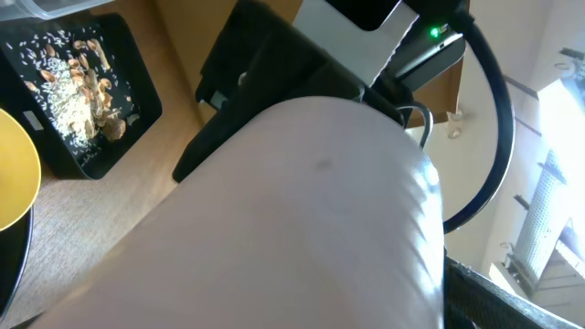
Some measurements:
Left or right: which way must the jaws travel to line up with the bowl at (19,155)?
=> left
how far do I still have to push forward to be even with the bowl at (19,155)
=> 18.9 cm
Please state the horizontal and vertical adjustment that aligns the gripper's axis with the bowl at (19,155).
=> left: 26.6 cm, then down: 4.5 cm
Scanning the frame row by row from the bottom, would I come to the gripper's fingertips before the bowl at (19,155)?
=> yes
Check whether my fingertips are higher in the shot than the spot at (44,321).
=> yes
